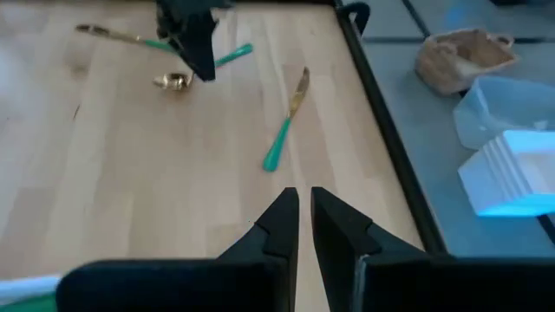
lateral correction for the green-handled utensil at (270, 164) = Left.
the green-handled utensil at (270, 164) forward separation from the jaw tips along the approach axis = 29.2 cm.
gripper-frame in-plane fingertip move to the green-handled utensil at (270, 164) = Left 1.9 cm, down 10.3 cm.
